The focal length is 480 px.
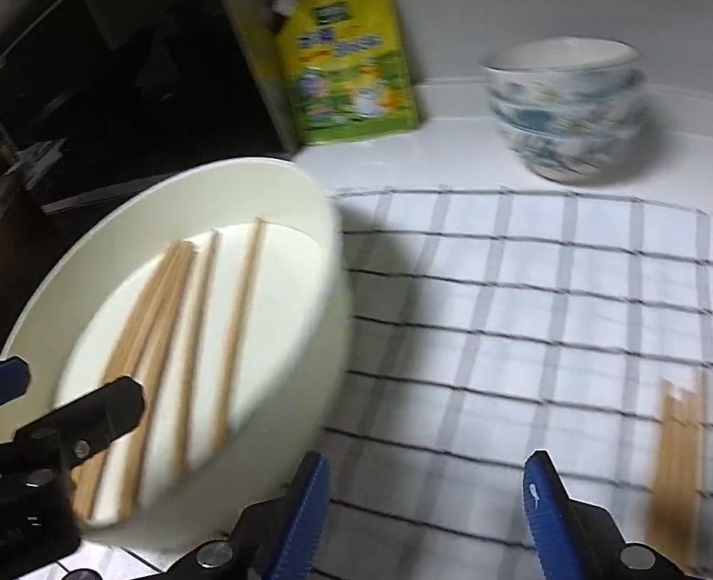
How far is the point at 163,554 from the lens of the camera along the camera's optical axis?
231mm

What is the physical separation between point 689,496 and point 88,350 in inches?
16.89

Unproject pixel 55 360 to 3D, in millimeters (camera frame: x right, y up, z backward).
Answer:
(-260, -49, -345)

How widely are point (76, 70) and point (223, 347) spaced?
0.46 m

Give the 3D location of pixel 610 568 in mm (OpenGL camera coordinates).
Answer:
(43, -48, -63)

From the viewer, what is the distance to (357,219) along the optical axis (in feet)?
1.22

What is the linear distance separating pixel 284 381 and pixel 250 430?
0.03 metres

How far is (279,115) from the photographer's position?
468mm

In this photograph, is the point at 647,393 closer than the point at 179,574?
No

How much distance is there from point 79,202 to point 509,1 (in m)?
0.68

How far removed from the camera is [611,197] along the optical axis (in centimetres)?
28.7

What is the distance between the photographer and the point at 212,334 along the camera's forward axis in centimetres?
31.1

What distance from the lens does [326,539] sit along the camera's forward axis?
0.22 m

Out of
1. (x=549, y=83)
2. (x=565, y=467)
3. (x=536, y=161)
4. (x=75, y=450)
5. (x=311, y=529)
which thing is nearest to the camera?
(x=311, y=529)

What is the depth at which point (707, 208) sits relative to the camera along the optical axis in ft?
0.94

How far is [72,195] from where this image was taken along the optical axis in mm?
702

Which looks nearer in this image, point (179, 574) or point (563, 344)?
point (179, 574)
